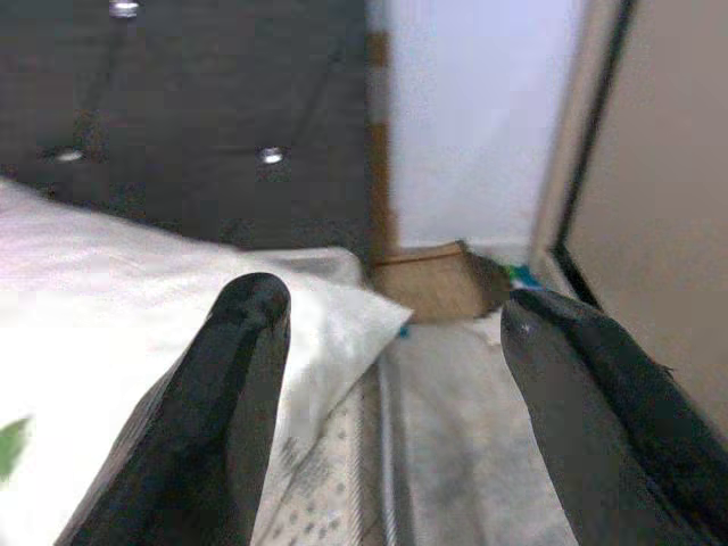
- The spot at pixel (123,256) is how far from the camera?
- roughly 44 cm
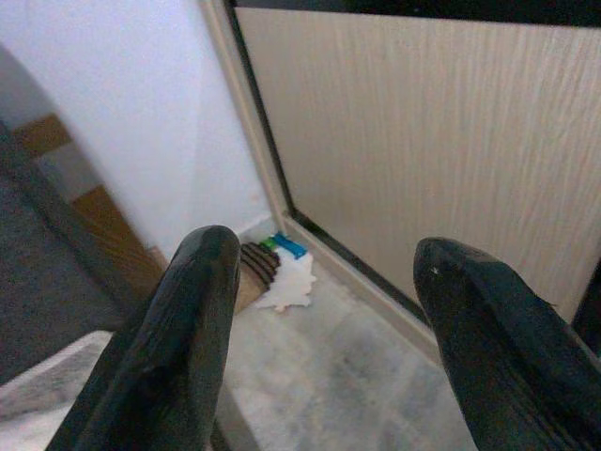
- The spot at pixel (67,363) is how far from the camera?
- roughly 57 cm
